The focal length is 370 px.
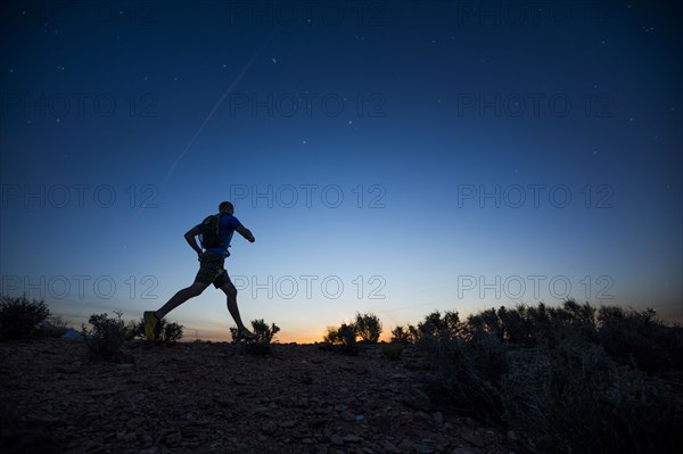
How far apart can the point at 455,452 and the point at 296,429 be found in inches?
61.1

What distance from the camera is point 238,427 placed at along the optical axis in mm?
3582

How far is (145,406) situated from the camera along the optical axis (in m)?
3.75

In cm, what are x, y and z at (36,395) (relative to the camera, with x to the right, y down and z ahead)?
(-304, 168, 364)

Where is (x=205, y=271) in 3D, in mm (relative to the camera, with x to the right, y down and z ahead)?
(-2338, 763, 6277)

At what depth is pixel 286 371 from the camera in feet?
17.6

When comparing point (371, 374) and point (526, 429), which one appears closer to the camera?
point (526, 429)

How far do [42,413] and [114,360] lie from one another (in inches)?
69.4

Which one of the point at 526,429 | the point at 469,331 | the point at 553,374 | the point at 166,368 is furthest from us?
the point at 469,331

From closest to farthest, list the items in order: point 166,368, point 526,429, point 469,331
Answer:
point 526,429
point 166,368
point 469,331

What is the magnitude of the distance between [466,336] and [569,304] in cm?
851

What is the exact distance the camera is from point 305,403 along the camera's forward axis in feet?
13.8

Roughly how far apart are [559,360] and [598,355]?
1133 millimetres

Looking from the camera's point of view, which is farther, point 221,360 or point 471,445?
point 221,360

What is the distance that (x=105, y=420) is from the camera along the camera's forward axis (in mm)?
3410

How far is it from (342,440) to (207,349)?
12.1ft

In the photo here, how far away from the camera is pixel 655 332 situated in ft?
24.7

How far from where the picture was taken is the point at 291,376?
16.9 ft

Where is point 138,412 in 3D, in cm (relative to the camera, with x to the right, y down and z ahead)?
(-201, 184, 362)

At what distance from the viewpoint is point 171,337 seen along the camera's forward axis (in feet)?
21.2

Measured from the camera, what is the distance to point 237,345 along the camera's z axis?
7.01 m

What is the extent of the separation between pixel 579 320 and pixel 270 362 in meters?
9.61
